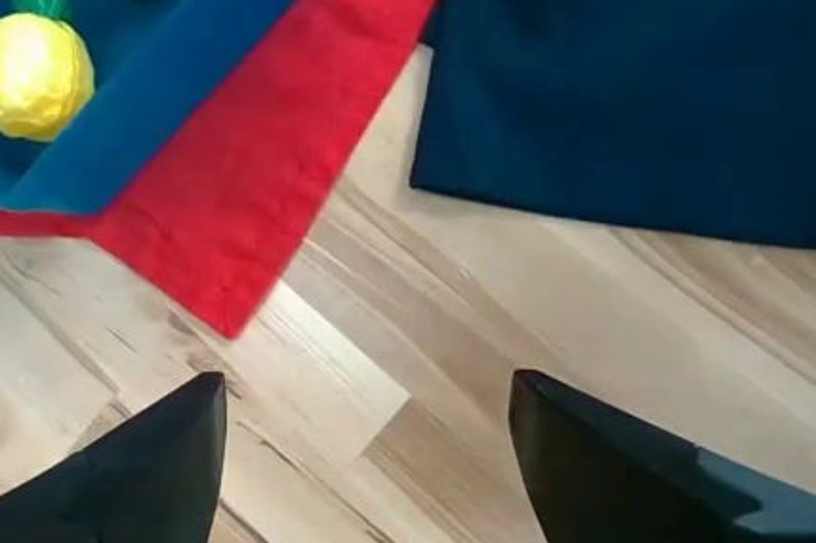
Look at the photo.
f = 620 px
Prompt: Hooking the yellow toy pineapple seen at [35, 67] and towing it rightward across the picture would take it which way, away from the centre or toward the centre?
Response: toward the centre

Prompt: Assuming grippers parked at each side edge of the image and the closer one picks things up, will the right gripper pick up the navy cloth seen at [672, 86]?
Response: yes

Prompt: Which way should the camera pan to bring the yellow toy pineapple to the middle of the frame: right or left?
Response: left

